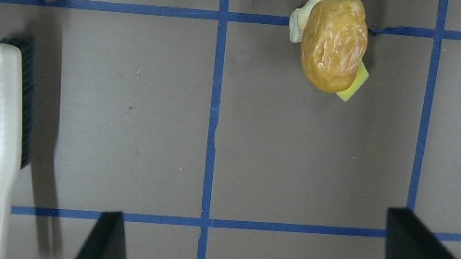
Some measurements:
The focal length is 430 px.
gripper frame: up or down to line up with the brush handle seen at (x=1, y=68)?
Up
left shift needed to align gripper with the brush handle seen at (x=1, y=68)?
Yes
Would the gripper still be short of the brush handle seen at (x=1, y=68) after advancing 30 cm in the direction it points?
No
